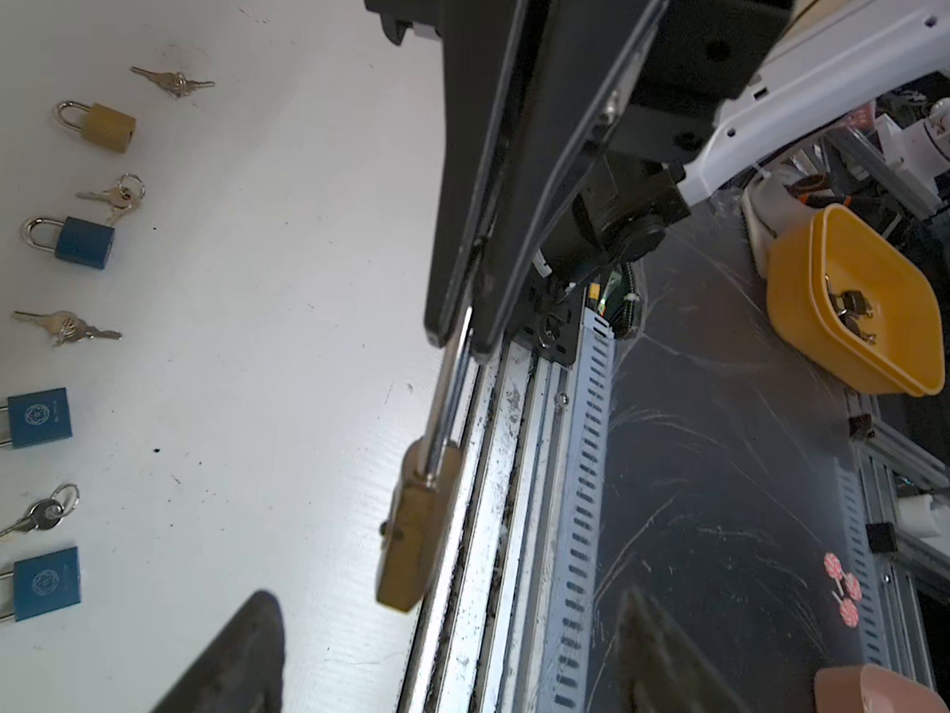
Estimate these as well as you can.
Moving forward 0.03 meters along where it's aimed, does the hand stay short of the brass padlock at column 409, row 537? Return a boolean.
False
